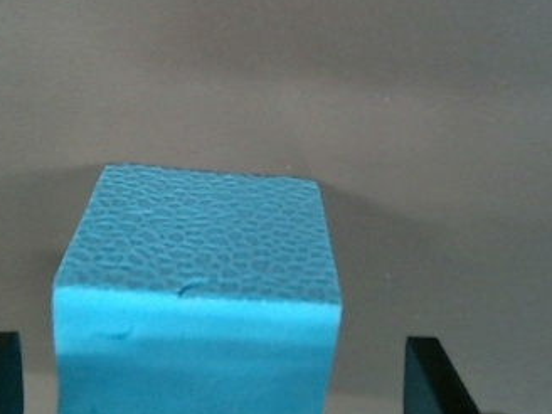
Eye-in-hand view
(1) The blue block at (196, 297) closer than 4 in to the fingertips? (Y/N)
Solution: Y
